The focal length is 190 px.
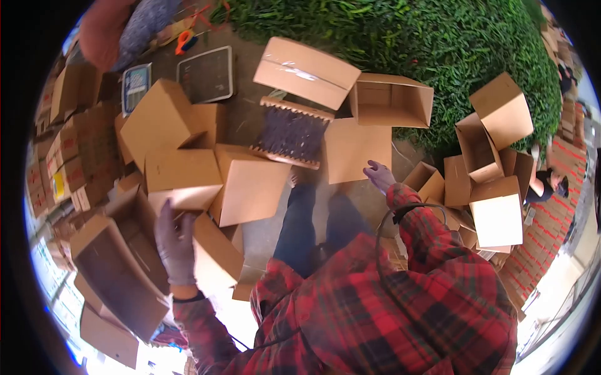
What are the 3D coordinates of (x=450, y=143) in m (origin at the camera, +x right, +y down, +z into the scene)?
(0.894, -0.323, 1.038)

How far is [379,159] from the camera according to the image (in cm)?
89.9

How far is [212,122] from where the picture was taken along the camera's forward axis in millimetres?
730

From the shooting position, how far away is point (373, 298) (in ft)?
0.724

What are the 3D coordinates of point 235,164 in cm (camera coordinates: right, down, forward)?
(-30.0, -10.0, 65.7)

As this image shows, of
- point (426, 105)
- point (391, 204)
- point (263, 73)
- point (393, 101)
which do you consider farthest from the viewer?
point (393, 101)

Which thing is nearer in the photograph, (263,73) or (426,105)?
(263,73)

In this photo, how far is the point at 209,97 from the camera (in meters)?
0.761

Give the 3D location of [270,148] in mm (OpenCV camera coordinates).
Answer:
(-197, -181, 777)

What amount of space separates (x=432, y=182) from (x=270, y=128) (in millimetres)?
921

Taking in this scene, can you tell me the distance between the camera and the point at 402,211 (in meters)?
0.419

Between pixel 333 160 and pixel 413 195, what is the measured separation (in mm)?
510

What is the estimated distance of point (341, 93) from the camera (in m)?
0.650

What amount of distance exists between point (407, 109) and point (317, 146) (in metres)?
0.557

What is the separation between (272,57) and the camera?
542 mm

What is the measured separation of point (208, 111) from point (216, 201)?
0.407 meters

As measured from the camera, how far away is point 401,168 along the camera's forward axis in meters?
1.189

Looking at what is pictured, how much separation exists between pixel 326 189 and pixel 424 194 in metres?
0.631

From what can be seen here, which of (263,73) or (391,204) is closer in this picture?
(391,204)

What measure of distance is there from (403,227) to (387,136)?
597 mm

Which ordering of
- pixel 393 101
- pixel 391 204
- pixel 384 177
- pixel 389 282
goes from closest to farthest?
pixel 389 282 < pixel 391 204 < pixel 384 177 < pixel 393 101

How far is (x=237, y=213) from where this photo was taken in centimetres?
72.5
